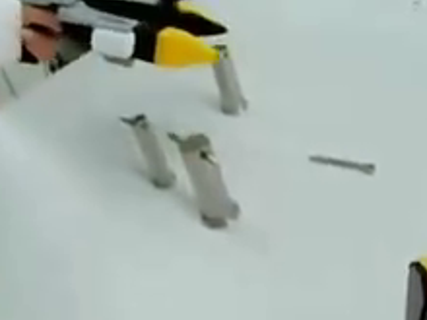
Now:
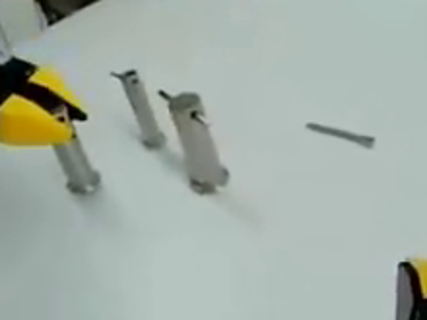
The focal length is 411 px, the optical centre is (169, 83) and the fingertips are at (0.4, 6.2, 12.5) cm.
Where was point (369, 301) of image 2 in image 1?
[376, 319]
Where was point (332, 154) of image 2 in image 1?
[335, 183]
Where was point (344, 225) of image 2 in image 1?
[349, 248]
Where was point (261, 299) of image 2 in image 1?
out of view
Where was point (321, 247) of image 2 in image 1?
[328, 270]
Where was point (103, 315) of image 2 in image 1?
out of view
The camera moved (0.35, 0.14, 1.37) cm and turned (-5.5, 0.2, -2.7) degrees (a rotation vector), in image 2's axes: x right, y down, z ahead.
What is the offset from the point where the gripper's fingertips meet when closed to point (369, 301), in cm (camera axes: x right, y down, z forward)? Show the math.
Same point in image 1: (376, 319)
Lens distortion: too large to triangulate
Depth ≈ 15.9 cm
Right of the camera ≈ 9.6 cm
Down from the camera ≈ 10.5 cm
From the fingertips = (right, down, depth) - fingertips = (9.6, 10.5, 15.9) - (0.4, 6.2, 12.5) = (9.2, 4.3, 3.4) cm
If I closed now, would that point be between the fingertips? no
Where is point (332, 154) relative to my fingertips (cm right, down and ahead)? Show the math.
Same point in image 1: (335, 183)
Lens distortion: too large to triangulate
Depth ≈ 25.1 cm
Right of the camera ≈ 10.7 cm
Down from the camera ≈ 4.7 cm
From the fingertips = (right, down, depth) - fingertips = (10.7, 4.7, 25.1) - (0.4, 6.2, 12.5) = (10.3, -1.5, 12.6) cm
If I closed now, would that point be between the fingertips? no
